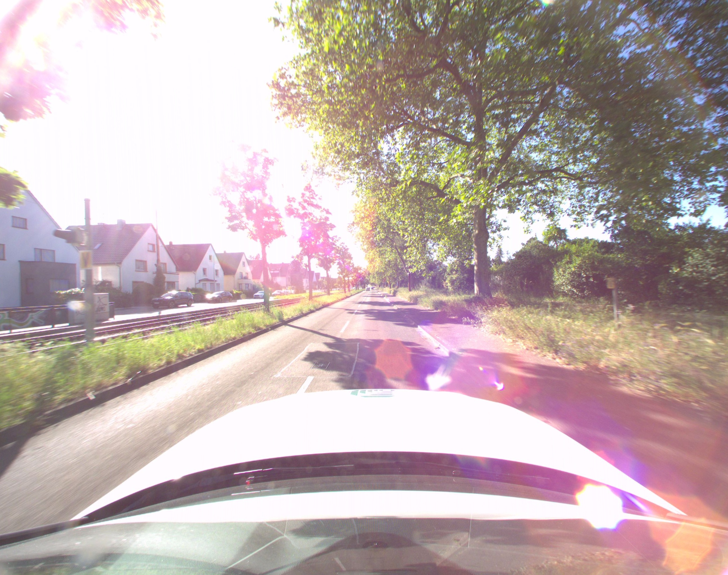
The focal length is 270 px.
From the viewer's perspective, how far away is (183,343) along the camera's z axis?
251 inches

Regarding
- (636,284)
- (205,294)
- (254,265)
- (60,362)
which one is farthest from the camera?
(254,265)

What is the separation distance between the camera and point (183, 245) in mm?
51062

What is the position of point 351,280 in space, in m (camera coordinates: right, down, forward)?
(-4.71, -1.57, 73.10)

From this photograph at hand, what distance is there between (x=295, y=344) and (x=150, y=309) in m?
28.0

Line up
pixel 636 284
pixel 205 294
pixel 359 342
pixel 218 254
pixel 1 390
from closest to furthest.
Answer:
pixel 1 390 → pixel 359 342 → pixel 636 284 → pixel 205 294 → pixel 218 254

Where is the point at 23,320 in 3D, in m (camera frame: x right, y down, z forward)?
(-14.28, 1.43, 11.27)

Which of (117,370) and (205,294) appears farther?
(205,294)

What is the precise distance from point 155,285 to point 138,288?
7.68 meters

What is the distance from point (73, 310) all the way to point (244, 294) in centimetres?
2945

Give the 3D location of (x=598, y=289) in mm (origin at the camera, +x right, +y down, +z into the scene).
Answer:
(11288, 173, 13394)

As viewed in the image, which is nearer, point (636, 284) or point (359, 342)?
point (359, 342)

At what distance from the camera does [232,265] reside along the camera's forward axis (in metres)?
62.0

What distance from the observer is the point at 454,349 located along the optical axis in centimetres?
607

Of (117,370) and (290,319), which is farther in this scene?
(290,319)

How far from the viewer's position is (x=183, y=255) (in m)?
49.4

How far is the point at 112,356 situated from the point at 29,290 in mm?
31306

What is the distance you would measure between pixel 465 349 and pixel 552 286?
14.9 m

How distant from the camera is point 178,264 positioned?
4799 cm

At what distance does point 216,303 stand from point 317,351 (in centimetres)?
3580

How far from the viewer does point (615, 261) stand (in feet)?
39.9

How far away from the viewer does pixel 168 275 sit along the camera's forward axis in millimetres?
39186

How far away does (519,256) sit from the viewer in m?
19.2
